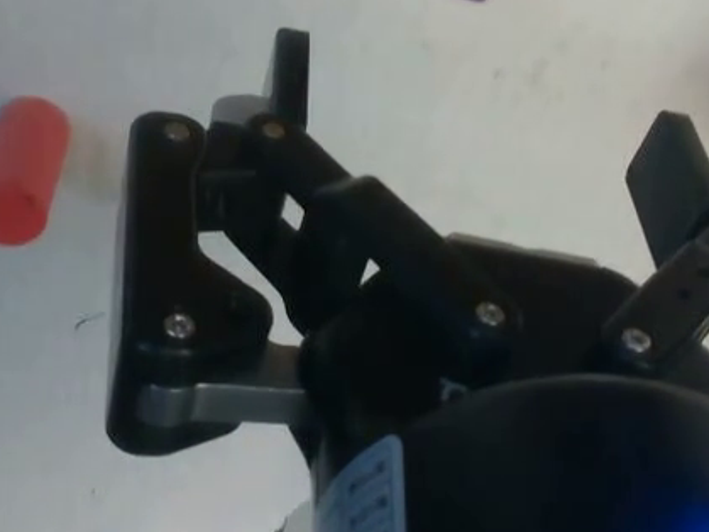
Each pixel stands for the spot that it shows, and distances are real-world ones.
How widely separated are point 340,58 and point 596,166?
0.126 m

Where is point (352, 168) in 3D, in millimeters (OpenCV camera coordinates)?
(-1, -42, 441)

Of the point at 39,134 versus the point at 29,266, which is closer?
the point at 39,134

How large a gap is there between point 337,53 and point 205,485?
0.887 feet

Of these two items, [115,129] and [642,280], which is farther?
[642,280]

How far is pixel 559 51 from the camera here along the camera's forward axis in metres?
0.416

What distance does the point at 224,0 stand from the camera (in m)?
0.388

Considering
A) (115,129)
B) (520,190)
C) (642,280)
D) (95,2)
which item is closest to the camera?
(95,2)

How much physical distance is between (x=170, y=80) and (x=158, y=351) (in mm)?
282

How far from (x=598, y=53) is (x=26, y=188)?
9.02 inches

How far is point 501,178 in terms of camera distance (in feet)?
1.482

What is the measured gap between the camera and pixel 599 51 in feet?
1.369

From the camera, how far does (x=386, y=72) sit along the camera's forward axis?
41.4 cm

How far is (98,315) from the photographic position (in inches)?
18.97

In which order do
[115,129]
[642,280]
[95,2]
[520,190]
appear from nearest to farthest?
[95,2]
[115,129]
[520,190]
[642,280]

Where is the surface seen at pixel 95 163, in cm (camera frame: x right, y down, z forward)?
(-10.8, -4.3, 42.8)

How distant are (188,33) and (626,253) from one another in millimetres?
227

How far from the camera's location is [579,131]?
0.440 m

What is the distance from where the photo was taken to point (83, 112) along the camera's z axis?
1.353 feet

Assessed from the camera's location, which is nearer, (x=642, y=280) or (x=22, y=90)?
(x=22, y=90)

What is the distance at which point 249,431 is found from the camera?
541mm

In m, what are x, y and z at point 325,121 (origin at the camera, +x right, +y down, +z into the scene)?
(-0.012, -0.060, 0.425)

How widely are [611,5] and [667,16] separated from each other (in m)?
0.024
